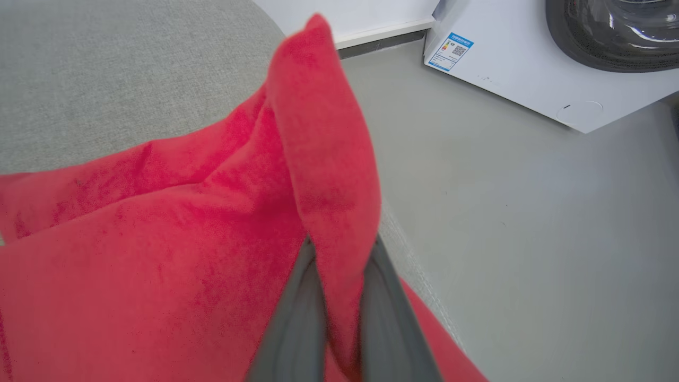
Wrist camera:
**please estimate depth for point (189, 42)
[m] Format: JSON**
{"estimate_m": 0.217}

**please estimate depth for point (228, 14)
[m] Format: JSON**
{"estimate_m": 0.249}

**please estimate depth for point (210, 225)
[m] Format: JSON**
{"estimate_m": 0.137}

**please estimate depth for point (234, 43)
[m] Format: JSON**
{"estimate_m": 0.233}

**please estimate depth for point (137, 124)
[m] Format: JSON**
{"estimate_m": 0.175}

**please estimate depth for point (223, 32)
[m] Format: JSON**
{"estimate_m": 0.235}

